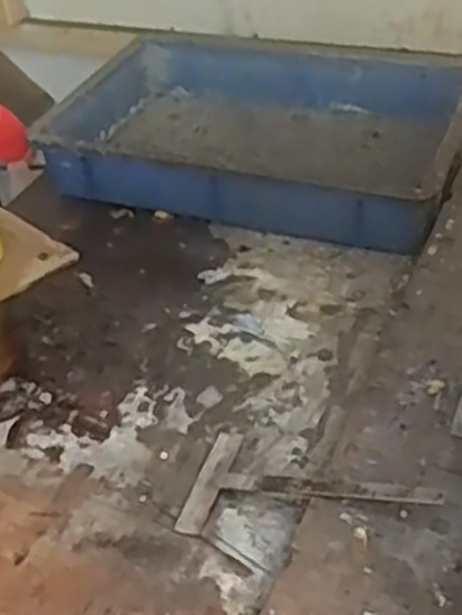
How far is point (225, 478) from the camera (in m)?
0.571
